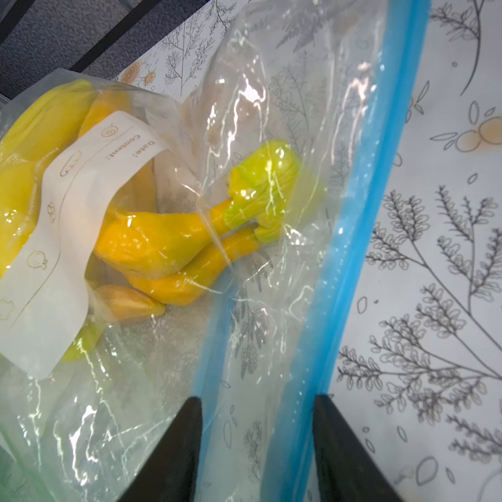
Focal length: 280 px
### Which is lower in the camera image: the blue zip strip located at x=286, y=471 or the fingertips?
The blue zip strip located at x=286, y=471 is lower in the camera image.

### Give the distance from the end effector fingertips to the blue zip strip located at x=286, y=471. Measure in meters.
About 0.047 m straight-line.

